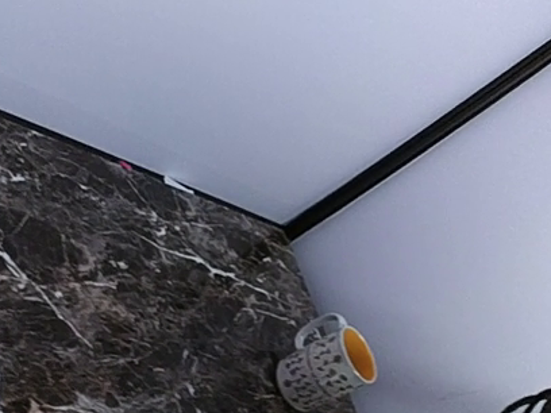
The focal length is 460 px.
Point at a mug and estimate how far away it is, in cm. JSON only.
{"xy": [331, 363], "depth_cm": 58.6}
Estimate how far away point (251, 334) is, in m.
0.66
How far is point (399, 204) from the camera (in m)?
0.90
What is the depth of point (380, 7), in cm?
58.4
